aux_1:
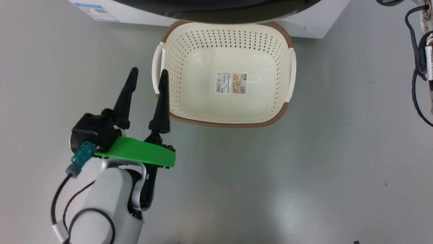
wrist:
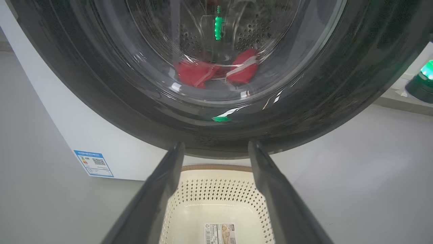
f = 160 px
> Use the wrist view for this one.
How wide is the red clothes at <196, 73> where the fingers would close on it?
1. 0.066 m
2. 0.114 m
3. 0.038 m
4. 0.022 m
1. 0.066 m
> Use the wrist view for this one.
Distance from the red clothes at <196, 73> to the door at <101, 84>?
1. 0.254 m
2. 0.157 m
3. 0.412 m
2. 0.157 m
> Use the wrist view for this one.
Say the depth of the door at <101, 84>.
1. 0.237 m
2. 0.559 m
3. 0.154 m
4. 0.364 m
1. 0.237 m
